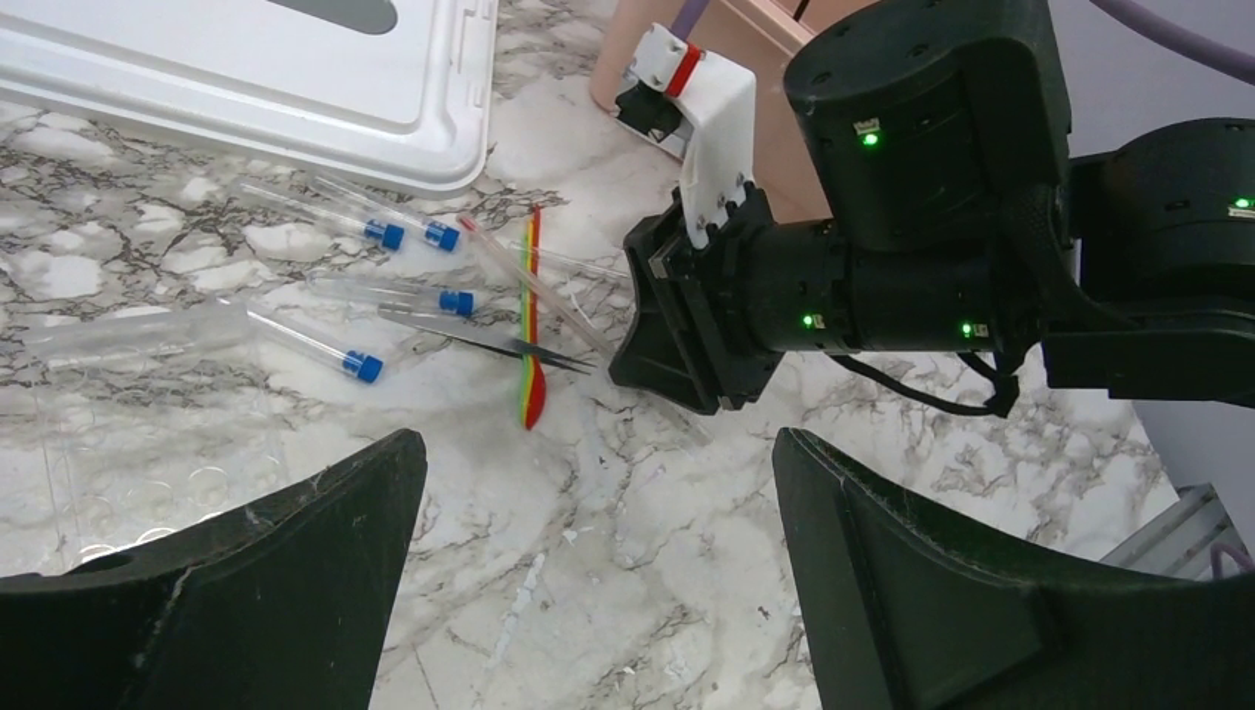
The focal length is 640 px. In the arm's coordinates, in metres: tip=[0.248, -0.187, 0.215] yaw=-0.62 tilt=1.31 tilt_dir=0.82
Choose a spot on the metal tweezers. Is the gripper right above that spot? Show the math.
Metal tweezers: pixel (455, 329)
Spot straight below the gripper: (439, 546)
Offset right in the picture ≈ -0.005 m (measured in the arm's xy plane; from this camera angle, the point appears right of the landing spot)
Offset up in the picture ≈ 0.116 m
Picture right, in the arm's axes = (cos(yaw), sin(yaw)) = (cos(-0.62), sin(-0.62)) = (0.814, -0.581)
Picture up, in the arm's axes = (-sin(yaw), cos(yaw)) = (0.581, 0.814)
Move = offset right × picture right + offset up × picture up = -0.005 × (0.814, -0.581) + 0.116 × (0.581, 0.814) = (0.063, 0.097) m
Target = tip + move = (0.248, -0.187) + (0.063, 0.097) = (0.311, -0.090) m
Distance to move = √(0.063² + 0.097²) = 0.116 m
Lined up (within 0.02 m)? 0.116 ≥ 0.02, so no
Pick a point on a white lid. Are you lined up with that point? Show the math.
White lid: pixel (241, 73)
Spot straight below the gripper: (439, 546)
Offset right in the picture ≈ -0.133 m
Offset up in the picture ≈ 0.231 m
Picture right, in the arm's axes = (cos(yaw), sin(yaw)) = (cos(-0.62), sin(-0.62)) = (0.814, -0.581)
Picture up, in the arm's axes = (-sin(yaw), cos(yaw)) = (0.581, 0.814)
Move = offset right × picture right + offset up × picture up = -0.133 × (0.814, -0.581) + 0.231 × (0.581, 0.814) = (0.026, 0.265) m
Target = tip + move = (0.248, -0.187) + (0.026, 0.265) = (0.274, 0.078) m
Distance to move = √(0.026² + 0.265²) = 0.266 m
Lined up (within 0.02 m)? 0.266 ≥ 0.02, so no
